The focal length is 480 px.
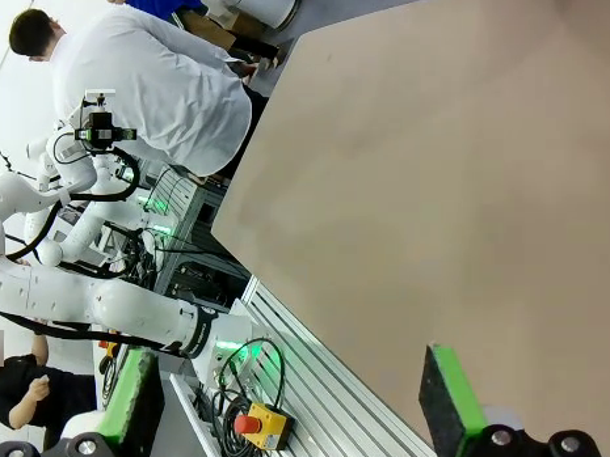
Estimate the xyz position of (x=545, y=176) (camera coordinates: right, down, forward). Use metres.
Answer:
(0.255, -0.055, 0.456)

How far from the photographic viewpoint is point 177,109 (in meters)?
1.43

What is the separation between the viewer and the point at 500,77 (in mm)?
558

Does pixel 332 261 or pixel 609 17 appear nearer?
pixel 609 17

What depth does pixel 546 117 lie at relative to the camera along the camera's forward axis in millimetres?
476

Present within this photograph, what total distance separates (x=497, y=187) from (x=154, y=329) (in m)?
0.79

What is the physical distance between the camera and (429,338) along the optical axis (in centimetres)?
51.3

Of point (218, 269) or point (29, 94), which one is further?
point (29, 94)

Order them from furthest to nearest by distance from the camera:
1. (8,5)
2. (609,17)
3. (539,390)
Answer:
1. (8,5)
2. (609,17)
3. (539,390)

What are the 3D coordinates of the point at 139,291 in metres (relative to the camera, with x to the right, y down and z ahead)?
(-0.362, 0.139, 0.990)

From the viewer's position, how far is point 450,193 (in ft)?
1.87

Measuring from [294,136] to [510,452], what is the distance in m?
0.96

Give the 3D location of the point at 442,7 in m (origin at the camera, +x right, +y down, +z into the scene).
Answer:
(0.236, -0.371, 0.715)

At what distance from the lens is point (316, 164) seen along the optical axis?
88.8cm

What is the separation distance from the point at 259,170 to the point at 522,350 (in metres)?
0.81

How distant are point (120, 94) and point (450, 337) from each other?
4.128 feet

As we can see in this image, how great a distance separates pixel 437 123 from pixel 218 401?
0.84 meters

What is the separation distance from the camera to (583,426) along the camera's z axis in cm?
32.7

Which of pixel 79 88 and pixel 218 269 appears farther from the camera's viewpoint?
pixel 218 269

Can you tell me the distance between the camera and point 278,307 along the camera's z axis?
1.10 meters

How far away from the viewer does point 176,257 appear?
209.7cm

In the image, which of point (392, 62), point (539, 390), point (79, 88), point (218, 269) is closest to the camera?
point (539, 390)

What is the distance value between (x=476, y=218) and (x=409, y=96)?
0.28 m
